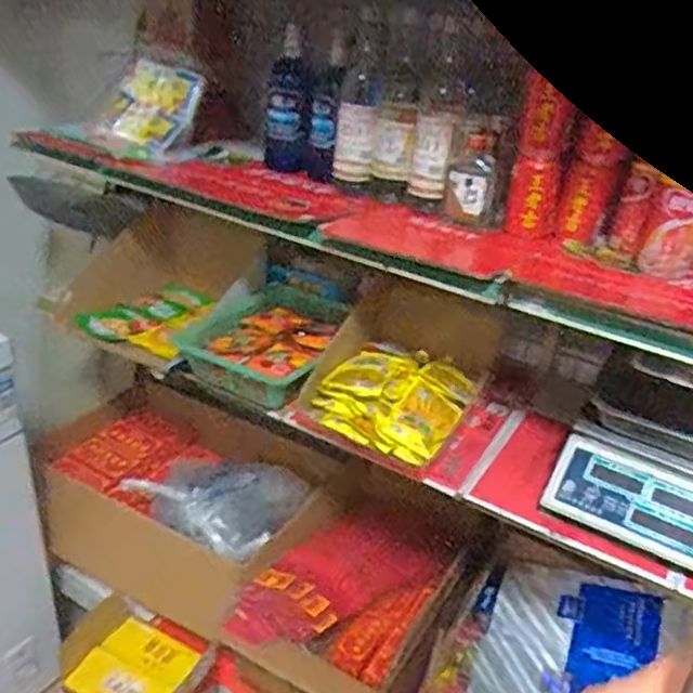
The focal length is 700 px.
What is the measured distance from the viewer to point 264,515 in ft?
4.36

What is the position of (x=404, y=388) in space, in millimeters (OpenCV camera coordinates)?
(86, 62, 1043)

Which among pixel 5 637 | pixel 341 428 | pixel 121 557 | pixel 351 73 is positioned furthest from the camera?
pixel 121 557

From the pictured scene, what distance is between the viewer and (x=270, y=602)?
3.834 feet

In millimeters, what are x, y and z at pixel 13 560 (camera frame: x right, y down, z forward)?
(-625, 401, 1315)

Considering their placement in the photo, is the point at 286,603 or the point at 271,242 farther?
the point at 271,242

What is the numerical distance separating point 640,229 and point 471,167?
0.822ft

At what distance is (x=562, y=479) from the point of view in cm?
90.8

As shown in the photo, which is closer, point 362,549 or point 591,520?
point 591,520

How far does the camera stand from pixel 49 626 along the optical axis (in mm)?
1423

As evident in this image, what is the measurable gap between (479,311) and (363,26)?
0.47m

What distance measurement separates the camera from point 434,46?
3.203 feet

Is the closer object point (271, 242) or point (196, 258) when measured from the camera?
point (271, 242)

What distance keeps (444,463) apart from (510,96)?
52.6cm

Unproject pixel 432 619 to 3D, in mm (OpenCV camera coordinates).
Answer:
(161, 512, 1311)

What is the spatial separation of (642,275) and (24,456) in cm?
101.8

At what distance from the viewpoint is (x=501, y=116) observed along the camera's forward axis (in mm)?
995

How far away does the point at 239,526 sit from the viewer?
131.1cm

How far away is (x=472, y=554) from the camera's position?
4.325ft

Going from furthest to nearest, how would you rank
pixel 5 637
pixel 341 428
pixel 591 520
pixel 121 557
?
pixel 121 557 → pixel 5 637 → pixel 341 428 → pixel 591 520

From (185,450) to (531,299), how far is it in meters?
0.98

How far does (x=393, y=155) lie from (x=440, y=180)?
0.269 feet

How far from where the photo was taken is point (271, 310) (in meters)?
1.30
